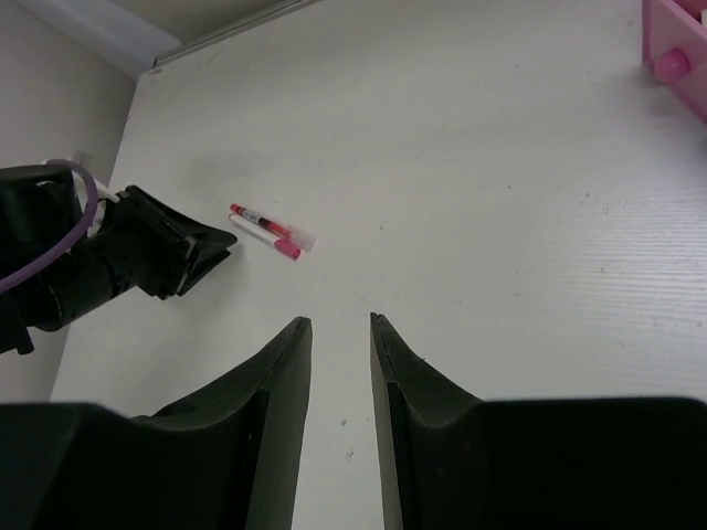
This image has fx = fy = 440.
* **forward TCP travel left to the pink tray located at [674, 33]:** 197 mm.
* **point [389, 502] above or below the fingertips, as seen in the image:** Below.
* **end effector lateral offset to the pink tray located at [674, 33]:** Right: 201 mm.
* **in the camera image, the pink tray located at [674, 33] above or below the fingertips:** Above.
